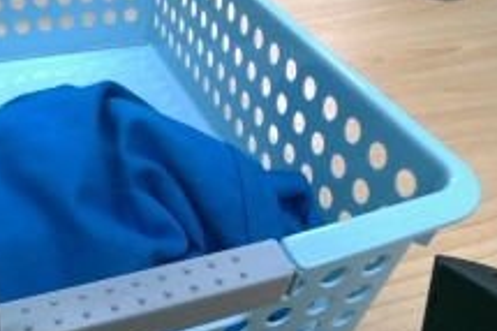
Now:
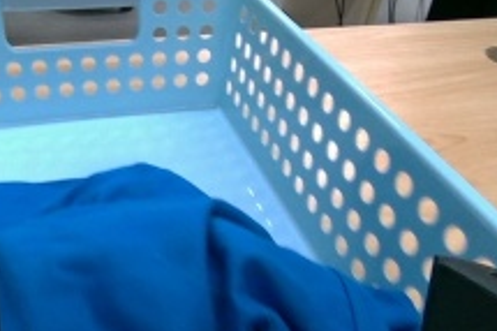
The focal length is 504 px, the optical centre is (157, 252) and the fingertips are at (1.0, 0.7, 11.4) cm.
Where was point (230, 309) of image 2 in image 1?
[120, 164]
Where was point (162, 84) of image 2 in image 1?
[93, 21]
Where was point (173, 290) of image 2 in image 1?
[71, 152]
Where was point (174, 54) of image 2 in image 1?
out of view
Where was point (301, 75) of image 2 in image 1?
[220, 1]
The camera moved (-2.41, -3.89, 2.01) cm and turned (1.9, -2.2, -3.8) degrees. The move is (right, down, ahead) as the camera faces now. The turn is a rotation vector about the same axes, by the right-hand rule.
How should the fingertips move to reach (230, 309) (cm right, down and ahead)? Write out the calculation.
Same point in image 1: (120, 164)
Lens distortion: small
Without the rotation = (120, 164) rotated by (-1.9, 2.2, 3.8) degrees = (145, 180)
Shift in y = 180 − 309 = -129 px
Pixels from centre = 180 − 252 = -72 px
Depth = (focal length × move down − pixels from centre × move ahead) / shift = (504 × (-3.89) − (-72) × 2.01) / (-129) = (-1960.56 − (-144.72)) / (-129) = -1815.84 / (-129) = 14.1 cm
Right of the camera = (x − centre x) × depth / focal length = (230 − 157) × 14.1 / 504 = 2.0 cm
Down from the camera = (y − centre y) × depth / focal length = (309 − 252) × 14.1 / 504 = 1.6 cm
Offset = (right, down, depth) − fingertips = (2.0, 1.6, 14.1) − (1.0, 0.7, 11.4) = (1.0, 0.9, 2.7) cm
Would the fingertips close on that exact spot? no
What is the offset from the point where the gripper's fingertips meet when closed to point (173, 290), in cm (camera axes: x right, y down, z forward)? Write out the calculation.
Same point in image 1: (71, 152)
Lens distortion: small
Without the rotation = (71, 152) rotated by (-1.9, 2.2, 3.8) degrees = (97, 165)
Shift in y = 165 − 290 = -125 px
Pixels from centre = 165 − 252 = -87 px
Depth = (focal length × move down − pixels from centre × move ahead) / shift = (504 × (-3.89) − (-87) × 2.01) / (-125) = (-1960.56 − (-174.87)) / (-125) = -1785.69 / (-125) = 14.3 cm
Right of the camera = (x − centre x) × depth / focal length = (173 − 157) × 14.3 / 504 = 0.5 cm
Down from the camera = (y − centre y) × depth / focal length = (290 − 252) × 14.3 / 504 = 1.1 cm
Offset = (right, down, depth) − fingertips = (0.5, 1.1, 14.3) − (1.0, 0.7, 11.4) = (-0.5, 0.4, 2.9) cm
Would the fingertips close on that exact spot? no
